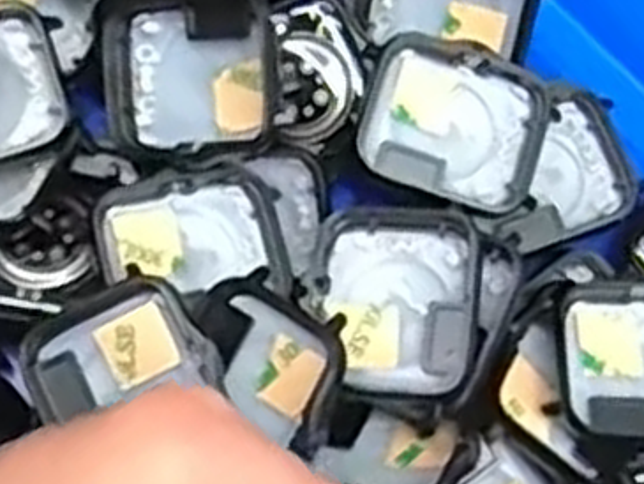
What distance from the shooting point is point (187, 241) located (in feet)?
1.005

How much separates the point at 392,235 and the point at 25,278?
84 mm

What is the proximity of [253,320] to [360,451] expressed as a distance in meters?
0.040

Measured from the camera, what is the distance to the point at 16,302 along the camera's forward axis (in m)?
0.291

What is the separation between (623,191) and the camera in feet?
1.033

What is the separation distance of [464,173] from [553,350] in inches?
1.83

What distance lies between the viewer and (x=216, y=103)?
0.984 feet

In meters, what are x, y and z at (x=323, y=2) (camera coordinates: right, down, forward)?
(0.000, -0.057, 0.307)

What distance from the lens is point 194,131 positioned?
30.1 centimetres

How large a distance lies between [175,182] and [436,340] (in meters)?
0.071

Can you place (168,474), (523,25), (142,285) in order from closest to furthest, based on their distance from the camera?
1. (168,474)
2. (142,285)
3. (523,25)

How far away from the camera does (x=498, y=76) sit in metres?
0.311

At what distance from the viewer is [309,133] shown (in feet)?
1.012

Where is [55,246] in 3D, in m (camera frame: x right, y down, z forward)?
(-0.061, 0.001, 0.295)

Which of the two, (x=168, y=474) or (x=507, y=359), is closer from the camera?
(x=168, y=474)

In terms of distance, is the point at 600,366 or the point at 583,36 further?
the point at 583,36

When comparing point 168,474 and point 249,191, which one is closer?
point 168,474

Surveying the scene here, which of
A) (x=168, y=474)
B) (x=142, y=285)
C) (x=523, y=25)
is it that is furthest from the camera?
(x=523, y=25)

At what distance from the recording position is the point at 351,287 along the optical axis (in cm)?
29.5

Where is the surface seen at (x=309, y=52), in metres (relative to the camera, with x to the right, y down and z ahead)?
(-0.003, -0.046, 0.309)

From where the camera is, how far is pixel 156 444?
0.193 meters

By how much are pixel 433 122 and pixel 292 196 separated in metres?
0.039

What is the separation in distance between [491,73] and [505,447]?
89 millimetres
